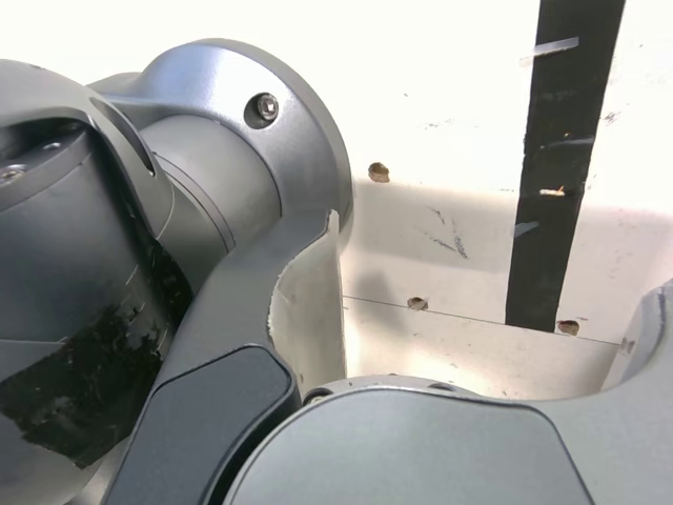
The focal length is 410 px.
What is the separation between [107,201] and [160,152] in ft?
0.143

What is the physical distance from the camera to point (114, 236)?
9.7 cm

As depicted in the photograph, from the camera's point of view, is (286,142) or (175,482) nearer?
(175,482)

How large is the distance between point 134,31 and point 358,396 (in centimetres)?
18.2

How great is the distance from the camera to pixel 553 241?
0.155 m

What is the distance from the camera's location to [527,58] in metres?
0.123

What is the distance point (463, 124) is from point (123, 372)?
12.9 cm

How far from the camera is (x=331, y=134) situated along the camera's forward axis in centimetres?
15.7

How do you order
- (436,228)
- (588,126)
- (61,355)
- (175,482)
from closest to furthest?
(175,482), (61,355), (588,126), (436,228)

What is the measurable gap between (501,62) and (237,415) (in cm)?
12.4

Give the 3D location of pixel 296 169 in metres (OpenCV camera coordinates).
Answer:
(-0.015, -0.032, 0.159)

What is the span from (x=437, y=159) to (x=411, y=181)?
1.4 centimetres

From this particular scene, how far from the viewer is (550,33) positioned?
0.117m

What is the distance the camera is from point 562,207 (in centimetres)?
14.6

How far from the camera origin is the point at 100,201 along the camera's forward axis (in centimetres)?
9.3

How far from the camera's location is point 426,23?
0.420 ft

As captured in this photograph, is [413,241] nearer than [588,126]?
No

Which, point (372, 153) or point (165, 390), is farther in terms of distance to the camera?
point (372, 153)

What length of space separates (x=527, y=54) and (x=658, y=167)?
0.179ft

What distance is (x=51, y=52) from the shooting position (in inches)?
7.79

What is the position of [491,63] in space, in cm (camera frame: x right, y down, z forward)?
(4.9, -5.9, 12.7)

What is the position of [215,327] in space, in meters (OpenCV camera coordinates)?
(-0.023, 0.015, 0.080)

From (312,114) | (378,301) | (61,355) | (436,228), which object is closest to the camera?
(61,355)
